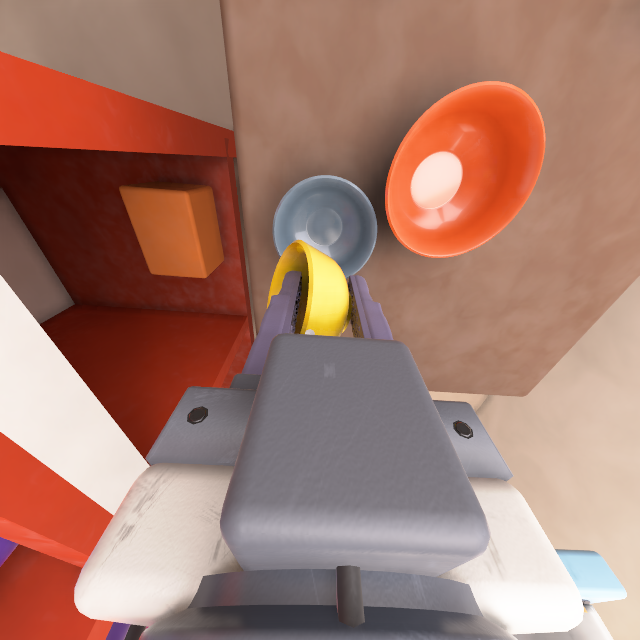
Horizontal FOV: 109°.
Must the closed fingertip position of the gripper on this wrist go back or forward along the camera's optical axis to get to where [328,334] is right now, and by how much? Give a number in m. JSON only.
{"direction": "back", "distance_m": 0.048}

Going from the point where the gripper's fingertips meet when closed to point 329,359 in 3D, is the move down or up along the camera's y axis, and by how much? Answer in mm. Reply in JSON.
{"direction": "down", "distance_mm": 34}

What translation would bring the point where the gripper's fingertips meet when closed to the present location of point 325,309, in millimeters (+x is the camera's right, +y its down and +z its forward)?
(-1, 21, -55)

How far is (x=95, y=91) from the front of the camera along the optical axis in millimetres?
253

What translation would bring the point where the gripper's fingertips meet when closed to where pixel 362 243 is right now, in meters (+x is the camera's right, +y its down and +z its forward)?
(0.041, -0.054, 0.073)

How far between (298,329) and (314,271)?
0.069m

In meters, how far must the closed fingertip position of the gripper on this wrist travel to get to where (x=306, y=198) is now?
0.114

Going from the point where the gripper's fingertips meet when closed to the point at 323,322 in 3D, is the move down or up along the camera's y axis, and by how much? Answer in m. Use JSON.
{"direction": "down", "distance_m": 0.028}

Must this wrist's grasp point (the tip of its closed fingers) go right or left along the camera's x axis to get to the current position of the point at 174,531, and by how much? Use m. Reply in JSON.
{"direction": "left", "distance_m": 0.028}

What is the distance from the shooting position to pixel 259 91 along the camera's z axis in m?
0.195

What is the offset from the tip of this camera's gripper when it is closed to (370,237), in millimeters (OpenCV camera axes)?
(46, -54, 56)

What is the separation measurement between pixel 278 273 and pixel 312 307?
68 mm

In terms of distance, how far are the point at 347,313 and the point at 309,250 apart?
4.0 centimetres

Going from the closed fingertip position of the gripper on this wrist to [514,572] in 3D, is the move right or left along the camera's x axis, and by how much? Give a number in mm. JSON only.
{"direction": "right", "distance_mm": 28}

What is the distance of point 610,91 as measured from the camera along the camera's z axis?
192 mm

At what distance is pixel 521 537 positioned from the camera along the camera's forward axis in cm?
4.1

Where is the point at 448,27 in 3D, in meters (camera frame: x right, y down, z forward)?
(0.098, -0.223, 0.173)

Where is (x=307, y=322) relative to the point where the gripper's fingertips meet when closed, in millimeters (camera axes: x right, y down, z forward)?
(-9, 28, -59)

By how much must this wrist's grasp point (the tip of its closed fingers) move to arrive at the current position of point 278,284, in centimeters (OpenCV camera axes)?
(-3.4, 0.0, 0.1)

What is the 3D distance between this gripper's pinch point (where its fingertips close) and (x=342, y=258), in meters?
0.104
